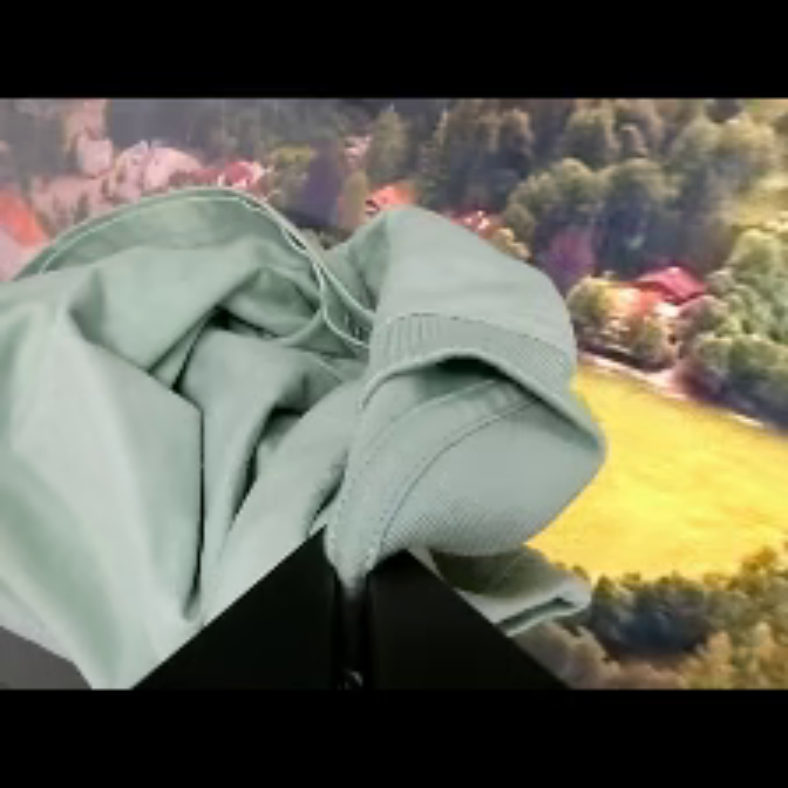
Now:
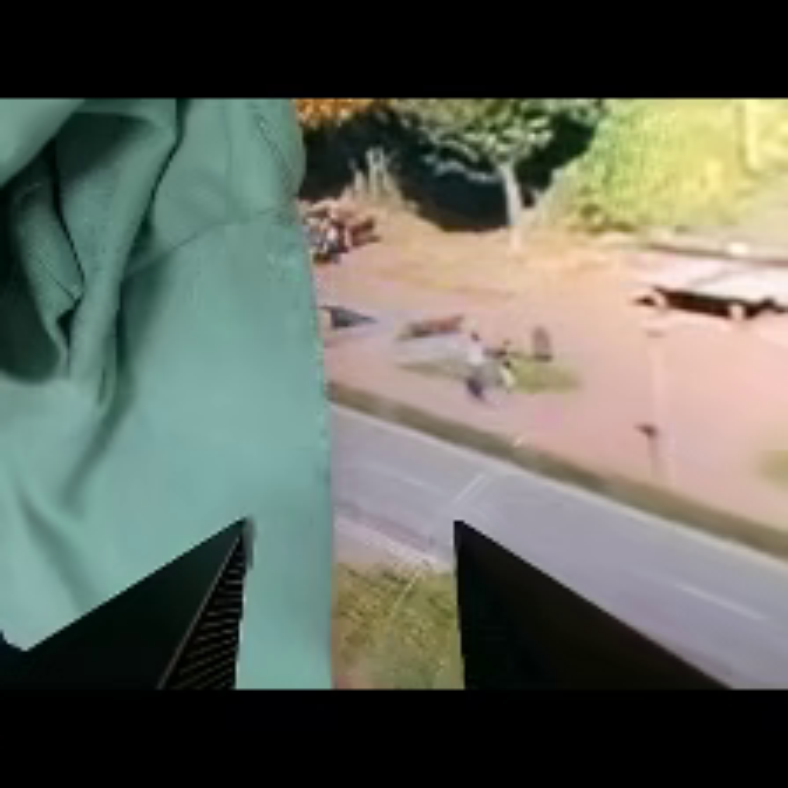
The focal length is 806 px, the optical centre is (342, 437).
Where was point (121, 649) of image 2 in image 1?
on the gripper
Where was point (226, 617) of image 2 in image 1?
on the gripper
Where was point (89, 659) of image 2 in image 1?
on the gripper
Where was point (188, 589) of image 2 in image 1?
on the gripper
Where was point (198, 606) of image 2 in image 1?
on the gripper
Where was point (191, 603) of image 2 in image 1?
on the gripper
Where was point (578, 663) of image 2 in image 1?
on the gripper
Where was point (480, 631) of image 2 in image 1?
on the gripper
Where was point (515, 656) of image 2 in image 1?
on the gripper
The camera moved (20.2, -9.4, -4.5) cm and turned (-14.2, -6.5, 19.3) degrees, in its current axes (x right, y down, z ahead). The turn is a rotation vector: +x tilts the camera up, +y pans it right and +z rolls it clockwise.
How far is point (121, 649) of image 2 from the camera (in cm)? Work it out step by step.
In image 1: it moves with the camera, so can't triangulate
Estimated depth ≈ 10.7 cm
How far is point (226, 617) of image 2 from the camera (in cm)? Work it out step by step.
In image 1: it moves with the camera, so can't triangulate
Estimated depth ≈ 14.5 cm
